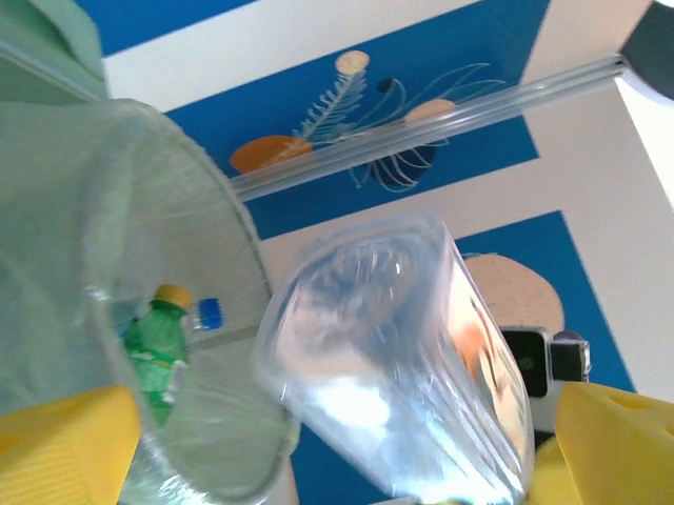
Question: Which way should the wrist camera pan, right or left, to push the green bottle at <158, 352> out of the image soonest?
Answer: right

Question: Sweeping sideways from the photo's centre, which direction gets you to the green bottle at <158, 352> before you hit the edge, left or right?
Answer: left

